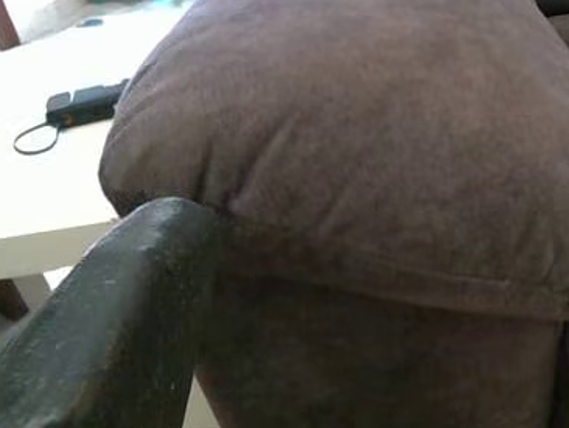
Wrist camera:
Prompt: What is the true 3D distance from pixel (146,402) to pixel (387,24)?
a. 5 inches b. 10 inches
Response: b. 10 inches

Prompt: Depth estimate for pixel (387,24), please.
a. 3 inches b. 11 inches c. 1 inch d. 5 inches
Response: b. 11 inches

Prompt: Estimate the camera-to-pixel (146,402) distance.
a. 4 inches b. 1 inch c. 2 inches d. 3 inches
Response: d. 3 inches

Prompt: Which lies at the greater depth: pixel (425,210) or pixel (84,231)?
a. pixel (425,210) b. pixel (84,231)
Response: b. pixel (84,231)

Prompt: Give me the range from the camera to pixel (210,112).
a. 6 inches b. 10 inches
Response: b. 10 inches

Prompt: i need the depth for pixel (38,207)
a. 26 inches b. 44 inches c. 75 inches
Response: a. 26 inches

